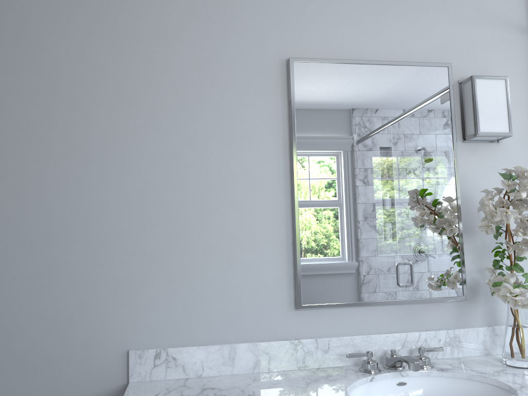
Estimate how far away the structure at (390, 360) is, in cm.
169.0
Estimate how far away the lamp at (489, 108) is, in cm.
189.8
